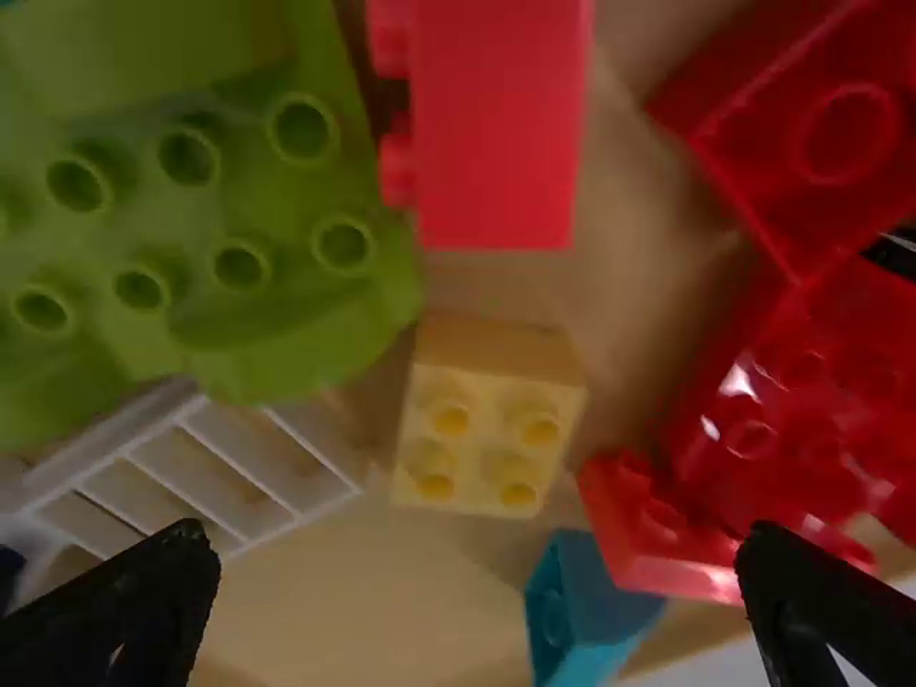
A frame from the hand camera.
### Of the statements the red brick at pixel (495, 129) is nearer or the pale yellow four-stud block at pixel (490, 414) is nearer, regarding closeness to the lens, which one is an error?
the pale yellow four-stud block is nearer

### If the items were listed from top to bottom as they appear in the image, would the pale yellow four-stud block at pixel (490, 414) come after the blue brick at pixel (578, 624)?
no

